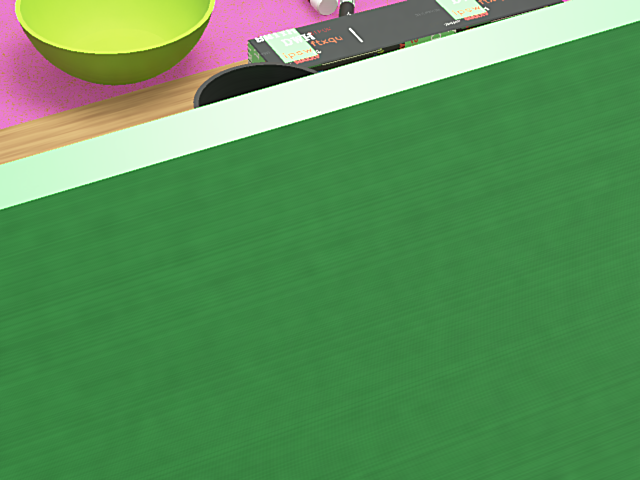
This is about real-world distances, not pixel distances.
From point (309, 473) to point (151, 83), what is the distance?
0.809 m

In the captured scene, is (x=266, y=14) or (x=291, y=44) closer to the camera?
(x=291, y=44)

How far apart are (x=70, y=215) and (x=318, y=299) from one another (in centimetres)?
9.6

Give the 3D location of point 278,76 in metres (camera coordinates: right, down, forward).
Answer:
(-0.025, -0.097, 1.377)

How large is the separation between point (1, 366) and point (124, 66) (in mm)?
834

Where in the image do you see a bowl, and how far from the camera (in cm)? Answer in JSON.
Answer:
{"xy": [114, 34], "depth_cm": 156.6}

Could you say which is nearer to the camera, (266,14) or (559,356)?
(559,356)

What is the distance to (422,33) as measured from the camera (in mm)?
1490

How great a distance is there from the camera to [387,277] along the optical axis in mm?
713

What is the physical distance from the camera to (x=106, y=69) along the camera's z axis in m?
1.480

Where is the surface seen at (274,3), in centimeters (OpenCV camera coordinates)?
(-3.1, -16.3, 160.7)

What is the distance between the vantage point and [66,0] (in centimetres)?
156.3

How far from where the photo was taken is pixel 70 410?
2.229 feet

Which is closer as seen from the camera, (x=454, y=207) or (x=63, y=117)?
(x=454, y=207)

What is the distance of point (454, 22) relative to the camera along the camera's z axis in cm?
150.1

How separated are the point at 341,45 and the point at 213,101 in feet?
0.468

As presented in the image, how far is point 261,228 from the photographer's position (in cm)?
67.8

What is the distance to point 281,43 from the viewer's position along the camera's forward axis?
1.481m
